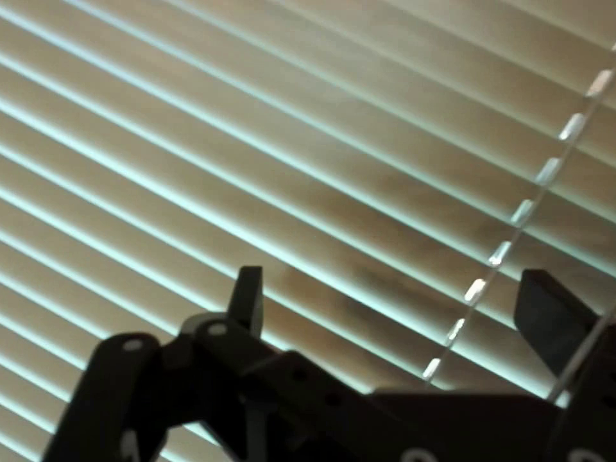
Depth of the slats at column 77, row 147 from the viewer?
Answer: 0.219 m.
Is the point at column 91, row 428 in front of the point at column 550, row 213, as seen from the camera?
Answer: Yes.
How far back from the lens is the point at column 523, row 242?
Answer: 0.199 m.
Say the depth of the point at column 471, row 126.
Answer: 0.197 m.
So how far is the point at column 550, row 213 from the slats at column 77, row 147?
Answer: 0.211 m.
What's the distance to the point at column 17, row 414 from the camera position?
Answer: 0.237 m.
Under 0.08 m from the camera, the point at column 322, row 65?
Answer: No.
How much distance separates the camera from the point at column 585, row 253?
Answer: 0.196 m.
